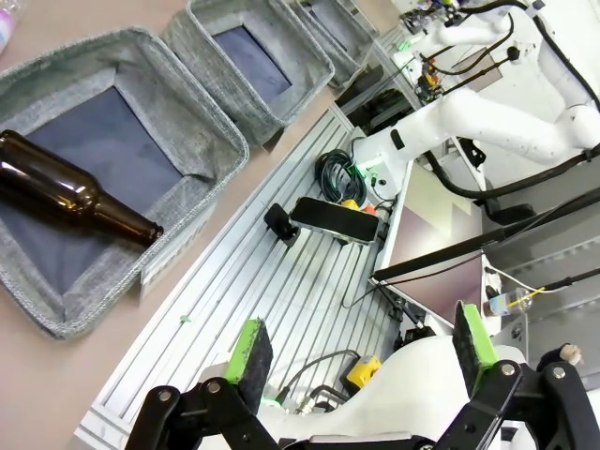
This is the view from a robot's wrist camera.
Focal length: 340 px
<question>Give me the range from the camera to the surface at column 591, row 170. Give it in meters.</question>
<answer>2.371 meters</answer>
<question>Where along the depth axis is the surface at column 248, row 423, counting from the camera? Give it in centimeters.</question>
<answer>8.0 centimeters</answer>
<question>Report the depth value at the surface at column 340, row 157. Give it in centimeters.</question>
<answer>88.3 centimeters</answer>
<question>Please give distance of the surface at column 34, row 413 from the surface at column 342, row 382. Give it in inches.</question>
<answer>22.6 inches</answer>
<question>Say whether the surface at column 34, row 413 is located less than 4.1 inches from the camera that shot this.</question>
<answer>No</answer>
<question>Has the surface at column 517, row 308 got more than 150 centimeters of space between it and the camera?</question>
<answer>No</answer>
